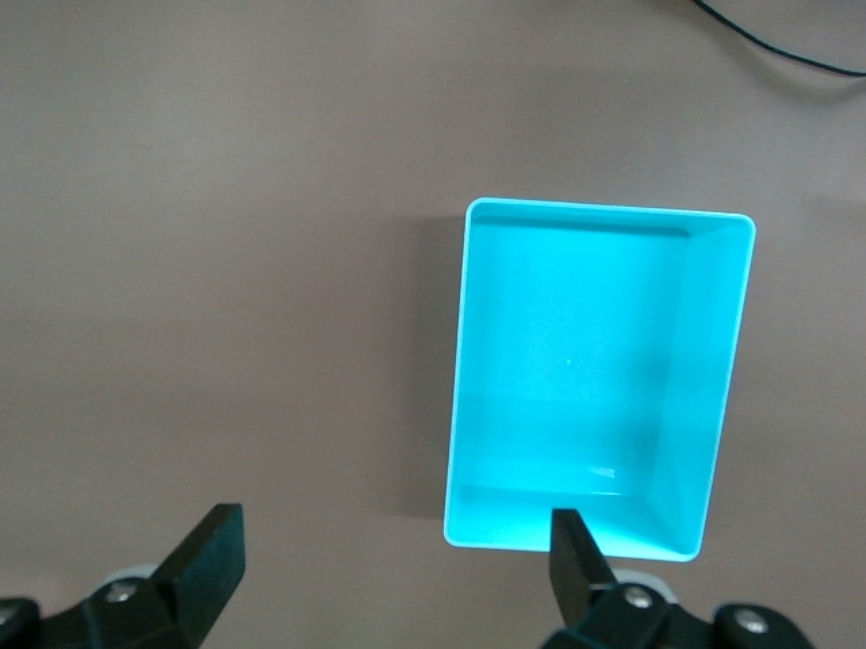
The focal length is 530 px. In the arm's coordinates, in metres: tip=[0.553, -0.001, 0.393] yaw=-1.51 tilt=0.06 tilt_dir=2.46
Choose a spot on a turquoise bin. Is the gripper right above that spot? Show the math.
Turquoise bin: at (600, 310)
Spot straight below the gripper: (437, 323)
Error right in the image ≈ 0.170 m
Error up in the image ≈ 0.012 m
Image right, in the arm's axes = (cos(yaw), sin(yaw)) = (cos(-1.51), sin(-1.51)) = (0.061, -0.998)
Image up, in the arm's axes = (-sin(yaw), cos(yaw)) = (0.998, 0.061)
Move = error right × image right + error up × image up = 0.170 × (0.061, -0.998) + 0.012 × (0.998, 0.061) = (0.022, -0.169) m
Goal = tip + move = (0.553, -0.001) + (0.022, -0.169) = (0.575, -0.170) m
Distance to move = √(0.022² + (-0.169)²) = 0.170 m
Lined up (within 0.02 m)? 0.170 ≥ 0.02, so no
